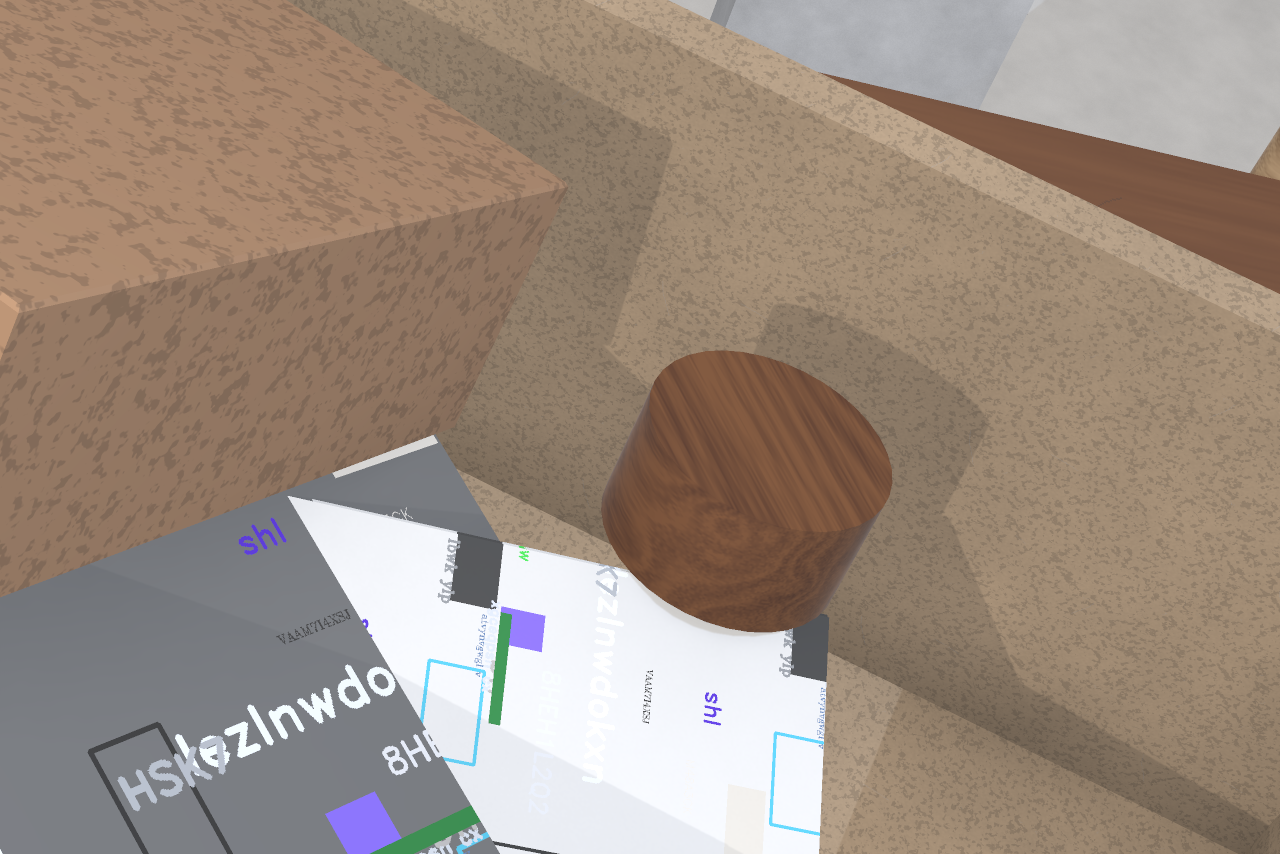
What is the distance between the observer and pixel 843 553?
513mm

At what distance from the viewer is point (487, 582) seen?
0.507 metres

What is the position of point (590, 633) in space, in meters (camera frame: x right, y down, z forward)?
(-0.010, 0.041, 0.510)

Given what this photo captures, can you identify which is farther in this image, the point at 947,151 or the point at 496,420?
the point at 496,420

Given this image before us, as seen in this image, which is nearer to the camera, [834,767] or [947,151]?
[947,151]

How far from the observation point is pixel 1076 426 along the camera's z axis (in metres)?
0.577

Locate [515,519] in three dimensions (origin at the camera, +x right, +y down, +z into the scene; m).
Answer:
(-0.033, 0.024, 0.667)

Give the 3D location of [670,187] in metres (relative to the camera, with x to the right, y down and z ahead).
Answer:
(0.007, -0.054, 0.573)

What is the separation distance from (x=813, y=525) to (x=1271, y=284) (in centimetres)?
34.7

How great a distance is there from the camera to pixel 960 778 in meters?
0.653

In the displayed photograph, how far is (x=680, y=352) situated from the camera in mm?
609

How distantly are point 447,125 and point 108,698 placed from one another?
0.434ft

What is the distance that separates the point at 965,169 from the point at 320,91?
141 millimetres

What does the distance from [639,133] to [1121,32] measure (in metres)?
1.506

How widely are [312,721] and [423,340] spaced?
2.99 inches

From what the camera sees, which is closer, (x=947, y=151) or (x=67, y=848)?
(x=67, y=848)

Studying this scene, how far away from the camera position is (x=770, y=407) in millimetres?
527

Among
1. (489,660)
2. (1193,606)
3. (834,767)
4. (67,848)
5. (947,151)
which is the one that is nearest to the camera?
(67,848)

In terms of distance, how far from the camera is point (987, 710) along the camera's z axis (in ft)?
2.161

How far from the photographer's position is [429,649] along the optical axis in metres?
0.496

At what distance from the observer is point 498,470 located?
2.184 ft

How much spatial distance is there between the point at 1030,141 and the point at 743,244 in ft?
0.858

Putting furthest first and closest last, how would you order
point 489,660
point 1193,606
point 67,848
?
point 1193,606 > point 489,660 > point 67,848
